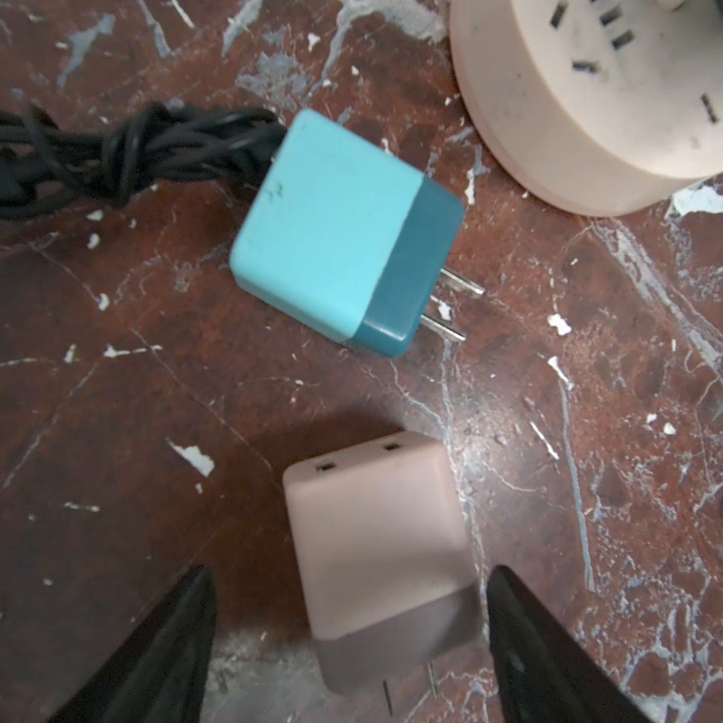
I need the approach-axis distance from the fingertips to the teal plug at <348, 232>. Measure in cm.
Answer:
3 centimeters or so.
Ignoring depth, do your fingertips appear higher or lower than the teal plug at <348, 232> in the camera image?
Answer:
The fingertips are lower in the camera image.
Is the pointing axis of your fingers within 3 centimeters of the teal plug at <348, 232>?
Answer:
No.
